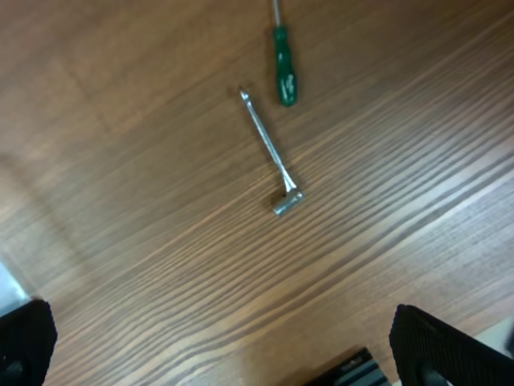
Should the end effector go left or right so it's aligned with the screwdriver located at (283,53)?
From the hand's current position, the screwdriver located at (283,53) is to the right.
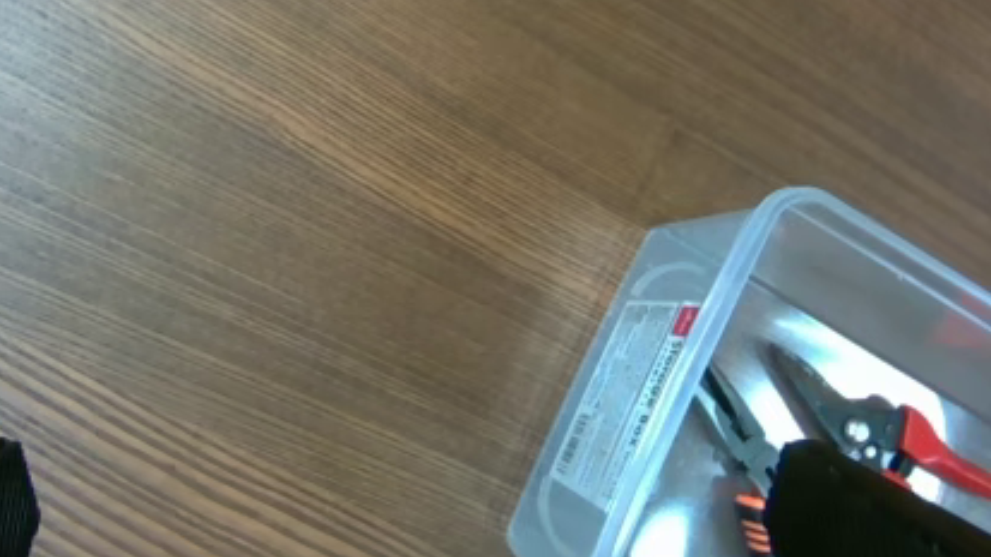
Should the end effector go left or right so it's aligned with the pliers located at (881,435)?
From the hand's current position, the pliers located at (881,435) is to the right.
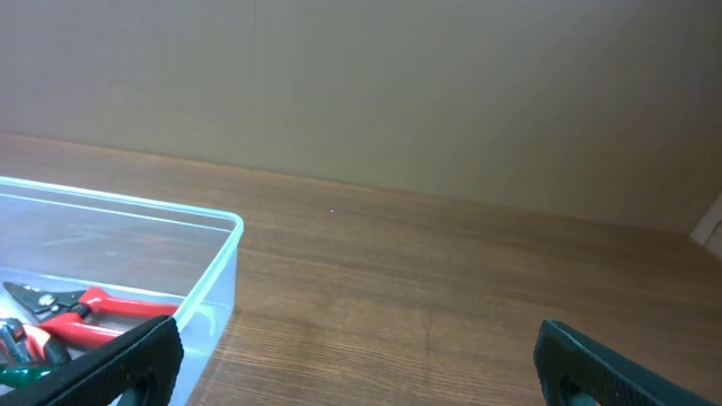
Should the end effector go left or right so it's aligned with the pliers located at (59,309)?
From the hand's current position, the pliers located at (59,309) is to the left.
